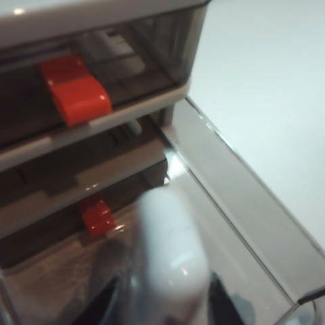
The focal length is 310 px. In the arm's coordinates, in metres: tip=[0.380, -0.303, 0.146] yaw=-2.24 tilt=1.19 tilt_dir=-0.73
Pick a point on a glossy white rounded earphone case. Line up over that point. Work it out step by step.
Glossy white rounded earphone case: pixel (168, 260)
Where the gripper would land: (165, 286)
Gap right in the image ≈ 0.000 m
Gap up in the image ≈ 0.002 m
Image right, in the arm's axes = (cos(yaw), sin(yaw)) = (cos(-2.24), sin(-2.24)) = (-0.620, -0.784)
Image up, in the arm's axes = (-sin(yaw), cos(yaw)) = (0.784, -0.620)
Move = gap right × image right + gap up × image up = 0.000 × (-0.620, -0.784) + 0.002 × (0.784, -0.620) = (0.002, -0.001) m
New position = tip + move = (0.380, -0.303) + (0.002, -0.001) = (0.382, -0.304) m
Distance to move = √(0.002² + (-0.001)²) = 0.002 m
Lined up before the move (within 0.02 m)? 0.002 < 0.02, so yes
